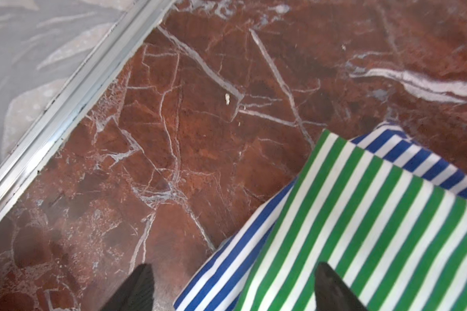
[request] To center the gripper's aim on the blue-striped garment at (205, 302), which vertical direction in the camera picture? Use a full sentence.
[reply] Going by the hand-eye camera, the hand must shift toward the blue-striped garment at (205, 302) down.
